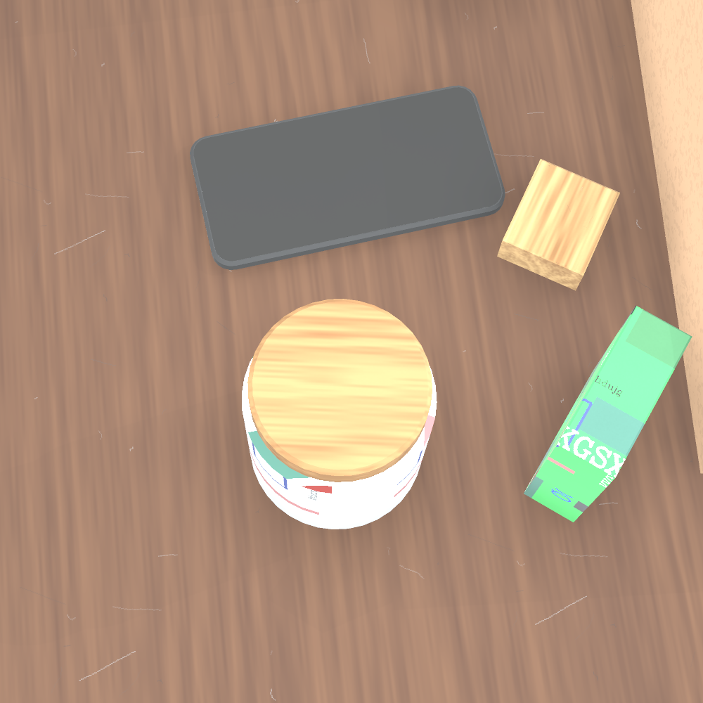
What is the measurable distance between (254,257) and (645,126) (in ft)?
0.70

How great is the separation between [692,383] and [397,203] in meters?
0.17

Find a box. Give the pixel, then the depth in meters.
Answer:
[608,415], 0.546 meters

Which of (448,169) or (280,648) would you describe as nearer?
(280,648)

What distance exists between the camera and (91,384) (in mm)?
642

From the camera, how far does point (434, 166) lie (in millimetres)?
674

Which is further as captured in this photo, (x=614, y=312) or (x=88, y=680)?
(x=614, y=312)

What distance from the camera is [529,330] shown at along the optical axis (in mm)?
656

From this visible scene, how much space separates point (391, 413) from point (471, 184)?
0.588 ft

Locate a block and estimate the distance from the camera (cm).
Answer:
[558, 224], 65.0 cm

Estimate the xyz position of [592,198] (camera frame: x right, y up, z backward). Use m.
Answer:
(0.118, 0.075, -0.655)

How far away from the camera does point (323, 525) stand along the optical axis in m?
0.61

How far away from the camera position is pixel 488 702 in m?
0.60

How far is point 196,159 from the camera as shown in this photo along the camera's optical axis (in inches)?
26.45

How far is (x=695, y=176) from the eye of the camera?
2.035ft

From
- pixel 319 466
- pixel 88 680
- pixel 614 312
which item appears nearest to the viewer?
pixel 319 466

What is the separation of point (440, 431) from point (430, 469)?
1.9 cm

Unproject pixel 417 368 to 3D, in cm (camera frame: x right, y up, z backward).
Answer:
(2.7, -0.7, -54.2)

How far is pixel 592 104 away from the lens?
69.7cm
